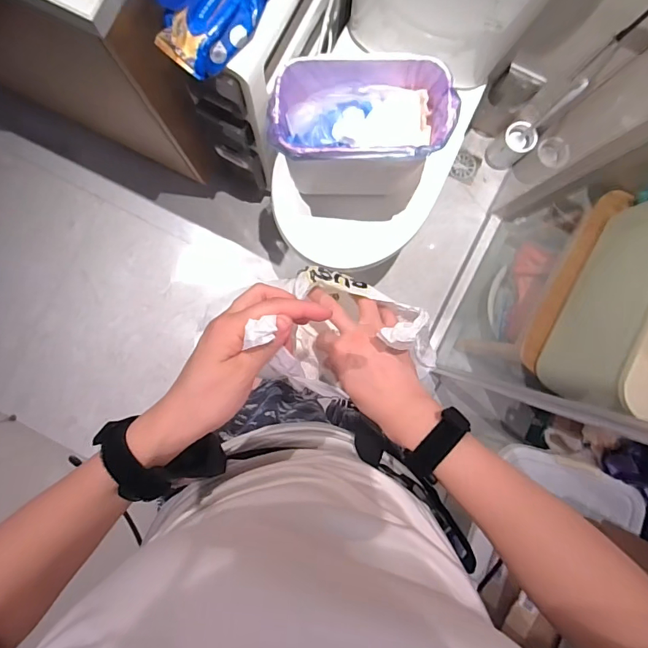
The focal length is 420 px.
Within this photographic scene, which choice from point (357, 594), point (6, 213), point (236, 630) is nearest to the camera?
point (236, 630)

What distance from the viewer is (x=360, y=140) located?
714 millimetres

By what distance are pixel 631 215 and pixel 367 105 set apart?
0.590m

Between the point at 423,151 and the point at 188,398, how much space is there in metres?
0.523

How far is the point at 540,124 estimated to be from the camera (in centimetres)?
120.0

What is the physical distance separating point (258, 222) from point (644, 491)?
1.253 m

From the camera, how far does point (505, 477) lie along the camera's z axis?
345mm

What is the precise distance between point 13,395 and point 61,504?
1329mm

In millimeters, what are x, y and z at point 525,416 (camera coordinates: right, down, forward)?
(627, 285, 1400)

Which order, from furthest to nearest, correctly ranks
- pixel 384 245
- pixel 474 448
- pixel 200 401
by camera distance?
pixel 384 245, pixel 474 448, pixel 200 401

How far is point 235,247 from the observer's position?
138.7cm

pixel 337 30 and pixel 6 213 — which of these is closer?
pixel 337 30

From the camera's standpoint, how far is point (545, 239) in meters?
1.316

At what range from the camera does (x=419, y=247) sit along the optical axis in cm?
141.7

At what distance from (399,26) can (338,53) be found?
147mm

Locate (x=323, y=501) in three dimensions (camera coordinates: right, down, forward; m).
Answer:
(-0.002, 0.127, 0.310)

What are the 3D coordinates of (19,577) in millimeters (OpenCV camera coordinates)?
(-198, 163, 264)

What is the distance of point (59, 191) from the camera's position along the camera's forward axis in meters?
1.343

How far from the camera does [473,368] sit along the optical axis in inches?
55.12

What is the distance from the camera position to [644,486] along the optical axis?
1.092m

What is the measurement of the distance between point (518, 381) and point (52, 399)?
149.5 cm

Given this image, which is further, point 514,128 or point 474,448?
point 514,128

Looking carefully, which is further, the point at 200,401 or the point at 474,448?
the point at 474,448
